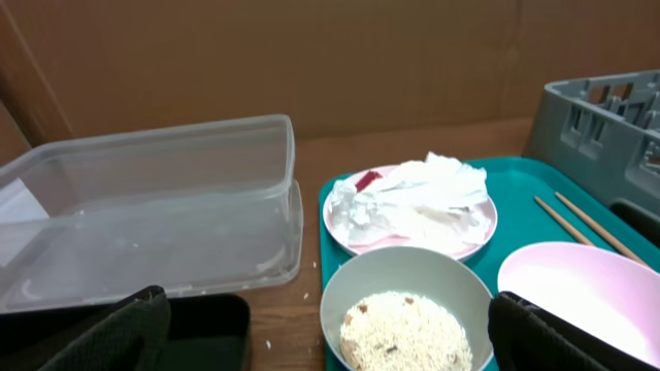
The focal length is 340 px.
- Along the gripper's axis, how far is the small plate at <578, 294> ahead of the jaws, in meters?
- 0.131 m
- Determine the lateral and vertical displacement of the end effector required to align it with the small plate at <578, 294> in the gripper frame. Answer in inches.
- right: 7.8 in and down: 4.8 in
